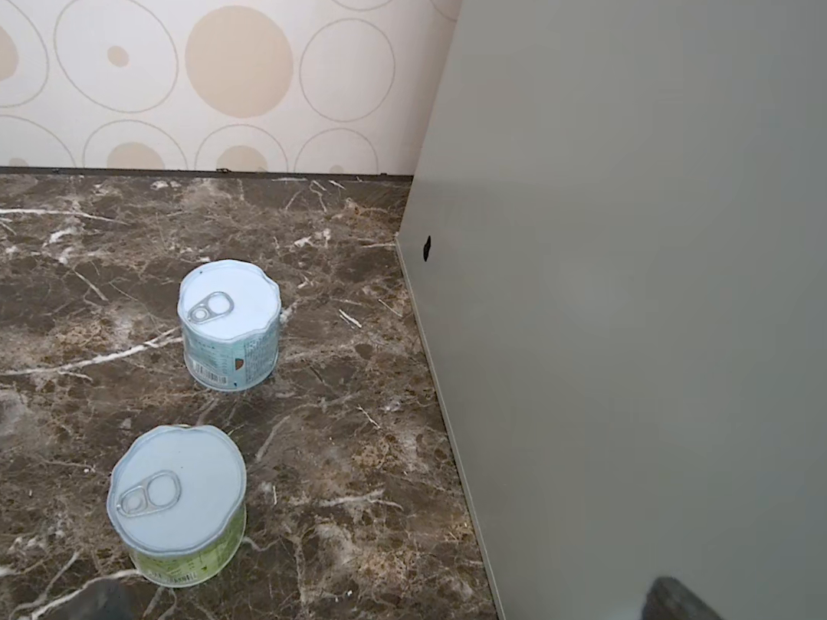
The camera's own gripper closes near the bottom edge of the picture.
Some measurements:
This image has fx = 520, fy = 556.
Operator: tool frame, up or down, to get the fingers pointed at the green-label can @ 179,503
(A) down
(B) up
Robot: A
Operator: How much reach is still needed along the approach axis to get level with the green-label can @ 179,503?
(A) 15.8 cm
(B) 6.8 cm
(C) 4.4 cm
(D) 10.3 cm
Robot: A
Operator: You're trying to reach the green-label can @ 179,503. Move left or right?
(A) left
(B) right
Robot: A
